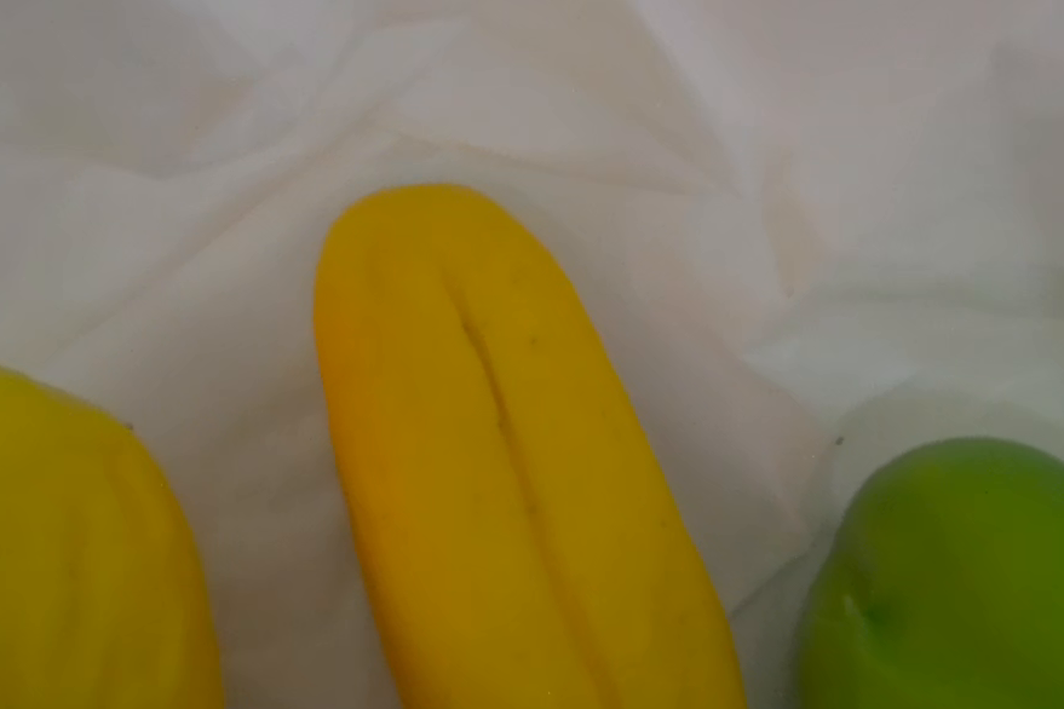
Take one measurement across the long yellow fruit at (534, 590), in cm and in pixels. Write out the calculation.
True size: about 4.7 cm
Opposite edges: (383, 648), (687, 533)
Size in the image = sqrt((687 - 383)^2 + (648 - 533)^2) = 325 px
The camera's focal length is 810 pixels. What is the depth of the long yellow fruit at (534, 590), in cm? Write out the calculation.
Depth = focal length * true size / size in the image = 810 * 4.7 / 325 = 11.7 cm
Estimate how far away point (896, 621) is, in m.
0.119
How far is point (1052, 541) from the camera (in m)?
0.113
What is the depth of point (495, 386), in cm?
12.5
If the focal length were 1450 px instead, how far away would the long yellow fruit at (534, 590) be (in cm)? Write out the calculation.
Depth = focal length * true size / size in the image = 1450 * 4.7 / 325 = 21.0 cm
